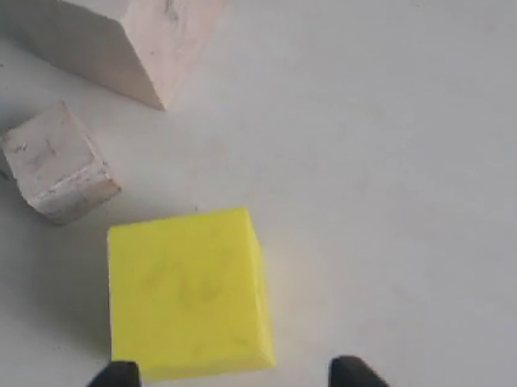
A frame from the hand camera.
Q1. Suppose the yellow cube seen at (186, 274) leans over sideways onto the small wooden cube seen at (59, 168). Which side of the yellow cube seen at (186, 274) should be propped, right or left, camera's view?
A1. Left

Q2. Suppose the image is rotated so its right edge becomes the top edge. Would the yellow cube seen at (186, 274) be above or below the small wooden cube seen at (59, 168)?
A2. Above

